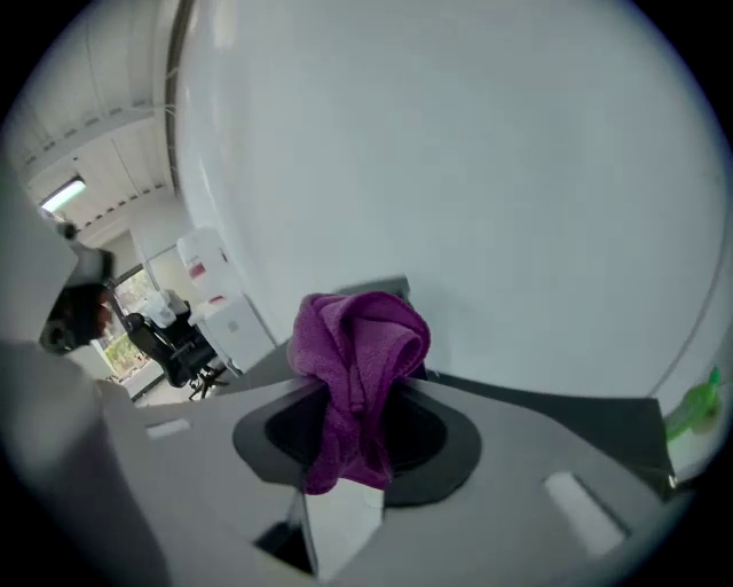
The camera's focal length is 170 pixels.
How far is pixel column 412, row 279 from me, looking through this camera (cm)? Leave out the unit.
22.2
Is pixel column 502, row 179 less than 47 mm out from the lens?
No
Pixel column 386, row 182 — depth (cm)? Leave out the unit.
17.6
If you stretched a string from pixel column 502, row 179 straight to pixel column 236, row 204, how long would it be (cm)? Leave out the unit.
66.5
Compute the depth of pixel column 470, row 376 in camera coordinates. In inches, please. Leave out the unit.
9.5
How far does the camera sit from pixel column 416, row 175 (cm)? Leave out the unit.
15.4
